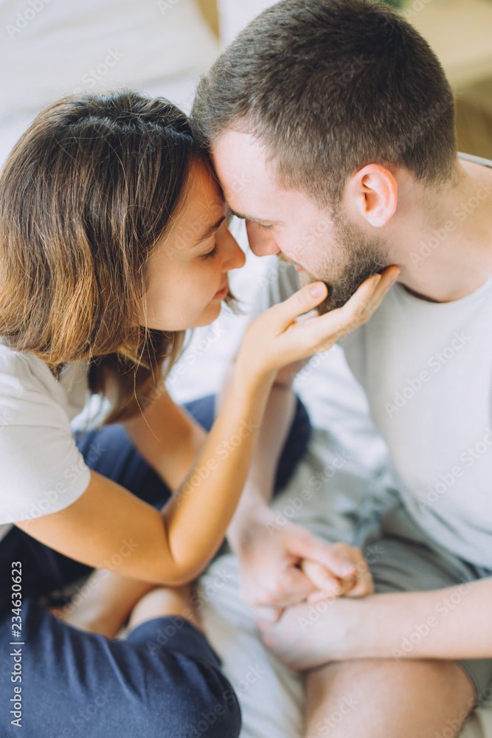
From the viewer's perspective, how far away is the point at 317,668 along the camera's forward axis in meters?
0.97

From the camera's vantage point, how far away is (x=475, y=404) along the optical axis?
0.92m

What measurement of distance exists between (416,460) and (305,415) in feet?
1.09

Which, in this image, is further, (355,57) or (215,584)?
(215,584)

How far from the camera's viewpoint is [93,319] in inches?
34.5

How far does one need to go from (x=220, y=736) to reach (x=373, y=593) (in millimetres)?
344

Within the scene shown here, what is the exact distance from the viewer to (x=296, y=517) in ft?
3.85

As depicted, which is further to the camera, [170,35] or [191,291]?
[170,35]

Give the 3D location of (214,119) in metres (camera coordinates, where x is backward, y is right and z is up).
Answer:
(-0.82, -0.04, 0.34)

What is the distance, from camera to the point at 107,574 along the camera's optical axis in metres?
1.08

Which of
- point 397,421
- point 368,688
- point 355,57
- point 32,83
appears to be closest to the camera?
point 355,57

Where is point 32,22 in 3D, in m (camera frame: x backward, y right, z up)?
(-1.69, -0.60, 0.98)

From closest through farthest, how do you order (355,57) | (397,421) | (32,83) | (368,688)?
1. (355,57)
2. (368,688)
3. (397,421)
4. (32,83)

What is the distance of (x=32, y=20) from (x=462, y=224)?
1.45m

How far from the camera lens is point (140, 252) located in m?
0.84

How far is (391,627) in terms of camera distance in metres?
0.92

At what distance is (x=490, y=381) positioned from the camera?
2.90 feet

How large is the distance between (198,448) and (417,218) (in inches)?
24.3

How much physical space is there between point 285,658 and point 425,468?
1.30 feet

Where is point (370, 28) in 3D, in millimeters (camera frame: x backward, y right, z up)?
(-747, 156, 427)

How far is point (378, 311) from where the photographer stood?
3.40ft

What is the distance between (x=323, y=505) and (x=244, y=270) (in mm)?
701

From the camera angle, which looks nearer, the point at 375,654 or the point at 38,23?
the point at 375,654
